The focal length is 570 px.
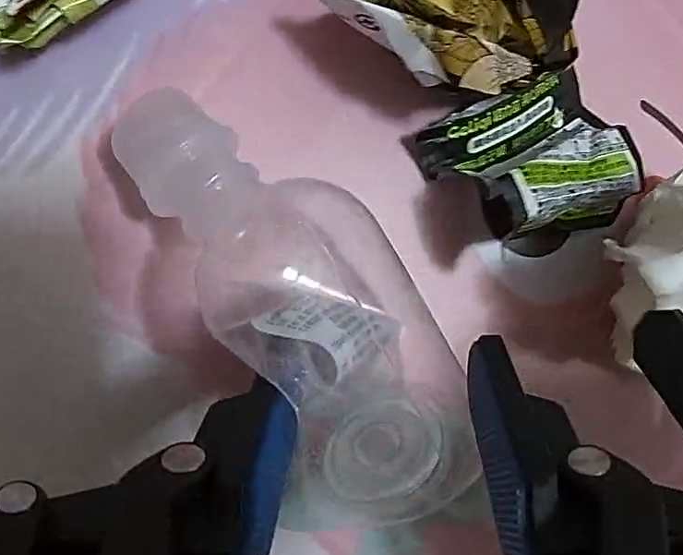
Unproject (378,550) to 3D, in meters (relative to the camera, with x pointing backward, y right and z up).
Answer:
(-0.164, 0.010, -0.086)

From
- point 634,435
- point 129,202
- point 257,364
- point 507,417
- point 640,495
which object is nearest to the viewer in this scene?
point 640,495

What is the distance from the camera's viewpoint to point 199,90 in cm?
15.8

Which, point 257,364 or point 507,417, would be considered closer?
point 507,417

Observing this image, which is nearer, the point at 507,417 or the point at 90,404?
the point at 507,417

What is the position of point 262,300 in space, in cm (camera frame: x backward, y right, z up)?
(-12.6, -1.7, -0.5)

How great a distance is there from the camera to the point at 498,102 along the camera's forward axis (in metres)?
0.174

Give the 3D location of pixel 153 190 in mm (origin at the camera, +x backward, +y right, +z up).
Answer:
(-131, -45, 20)

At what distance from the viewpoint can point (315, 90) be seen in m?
0.168

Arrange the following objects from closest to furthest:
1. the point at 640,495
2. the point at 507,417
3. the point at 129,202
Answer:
1. the point at 640,495
2. the point at 507,417
3. the point at 129,202

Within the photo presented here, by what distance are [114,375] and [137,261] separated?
32mm

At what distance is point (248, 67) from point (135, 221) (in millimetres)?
57

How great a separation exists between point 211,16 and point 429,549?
18.1cm

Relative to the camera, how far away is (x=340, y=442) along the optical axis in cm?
13.3

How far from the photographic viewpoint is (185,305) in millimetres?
154

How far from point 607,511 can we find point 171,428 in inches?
4.65

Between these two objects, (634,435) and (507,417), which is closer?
(507,417)

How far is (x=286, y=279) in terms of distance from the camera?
0.127 metres

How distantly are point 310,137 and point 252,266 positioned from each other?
2.24 inches

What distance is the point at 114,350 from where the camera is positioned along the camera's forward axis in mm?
148

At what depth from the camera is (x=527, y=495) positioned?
0.074m

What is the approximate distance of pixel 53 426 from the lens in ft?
0.463

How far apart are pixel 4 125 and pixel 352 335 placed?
0.379 ft
